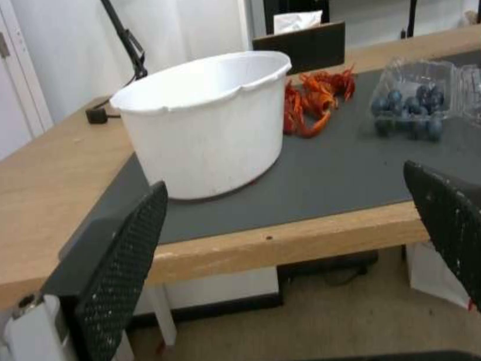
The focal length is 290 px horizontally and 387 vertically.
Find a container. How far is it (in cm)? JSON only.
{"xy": [202, 118], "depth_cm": 28.1}
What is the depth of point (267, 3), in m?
0.94
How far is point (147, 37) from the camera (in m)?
0.84
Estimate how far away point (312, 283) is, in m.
1.26
